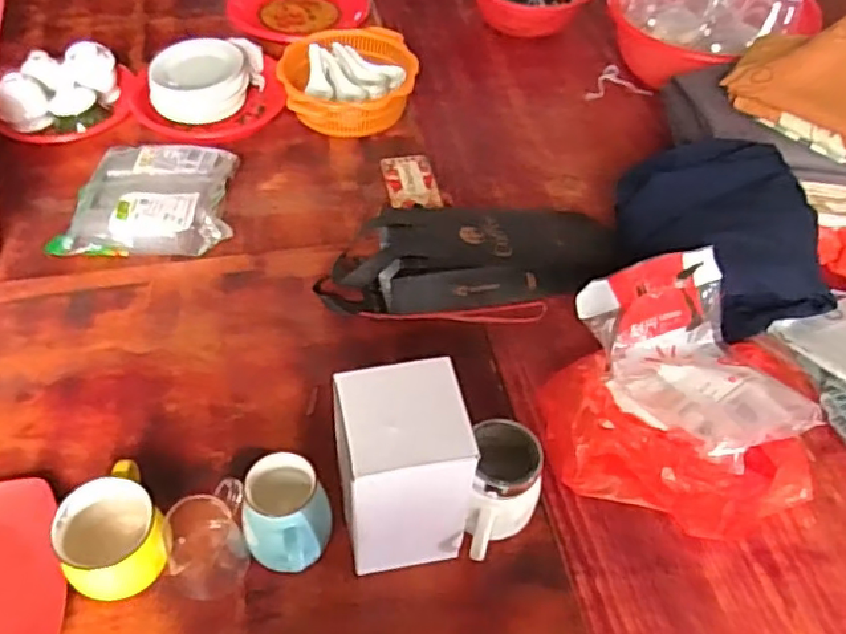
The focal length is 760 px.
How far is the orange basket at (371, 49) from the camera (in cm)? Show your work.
Edges: (276, 71), (419, 71)
Actual size ≈ 23.5 cm
Apparent size = 419 − 276 = 143 px
Distance from the camera = focal length × actual size / apparent size = 760 × 23.5 / 143 = 124.9 cm
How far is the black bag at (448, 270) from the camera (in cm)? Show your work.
Edges: (333, 262), (617, 262)
Actual size ≈ 36.1 cm
Apparent size = 617 − 333 = 284 px
Distance from the camera = focal length × actual size / apparent size = 760 × 36.1 / 284 = 96.6 cm
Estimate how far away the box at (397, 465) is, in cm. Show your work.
Edges: (405, 361), (405, 567)
Actual size ≈ 19.0 cm
Apparent size = 567 − 361 = 206 px
Distance from the camera = focal length × actual size / apparent size = 760 × 19.0 / 206 = 70.1 cm
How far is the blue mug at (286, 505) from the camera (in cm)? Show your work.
Edges: (286, 451), (286, 573)
Actual size ≈ 11.5 cm
Apparent size = 573 − 451 = 122 px
Distance from the camera = focal length × actual size / apparent size = 760 × 11.5 / 122 = 71.6 cm
